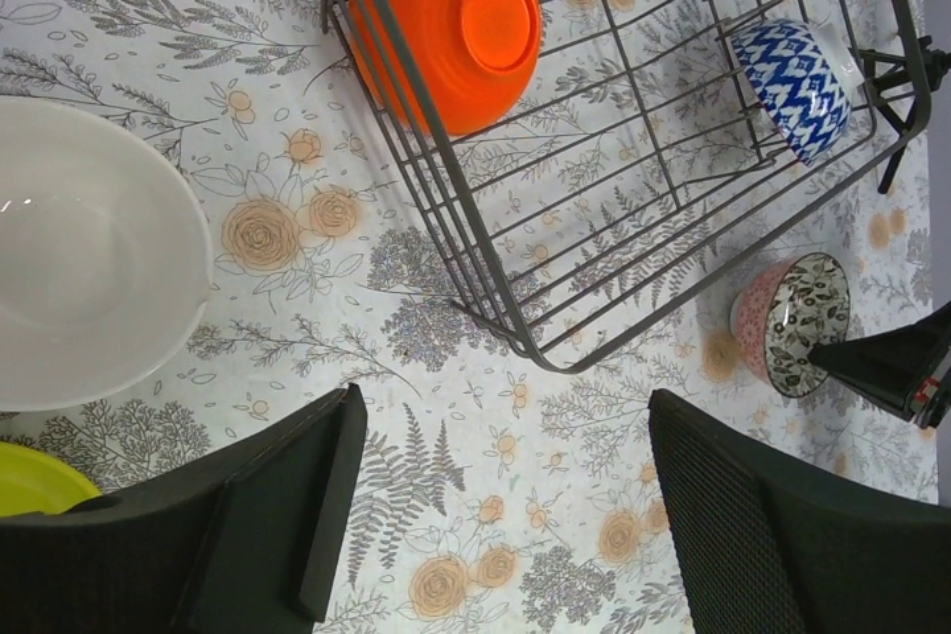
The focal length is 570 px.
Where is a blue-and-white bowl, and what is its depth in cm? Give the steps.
Pixel: (794, 58)
Edges: (764, 103), (848, 53)
Span in the image = √((848 − 764)² + (103 − 53)²) = 98 px
Actual span ≈ 6.8 cm
Distance from the camera = focal length × actual span / span in the image = 570 × 6.8 / 98 = 39.6 cm
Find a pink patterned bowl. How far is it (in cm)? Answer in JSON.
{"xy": [790, 311], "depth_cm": 47.7}
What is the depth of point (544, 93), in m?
0.396
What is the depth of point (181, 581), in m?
0.067
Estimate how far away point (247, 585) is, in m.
0.084
